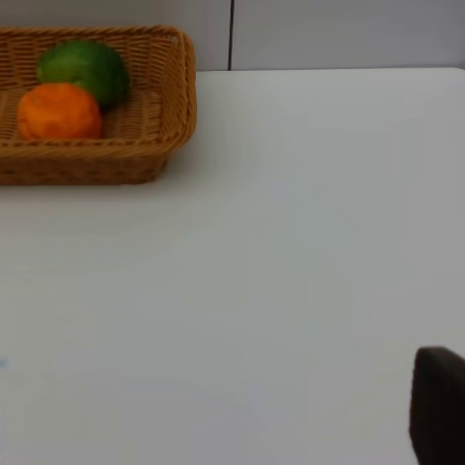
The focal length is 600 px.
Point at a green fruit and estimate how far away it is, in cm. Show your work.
Position in the image: (89, 65)
Edge pixels: (45, 52), (129, 86)
Size in the image = sqrt((129 - 45)^2 + (86 - 52)^2) = 91 px
Actual size ≈ 9.0 cm
Distance = focal length * actual size / size in the image = 600 * 9.0 / 91 = 59.3 cm
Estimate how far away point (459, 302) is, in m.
0.471
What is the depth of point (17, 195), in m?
0.550
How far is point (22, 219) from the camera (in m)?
0.530
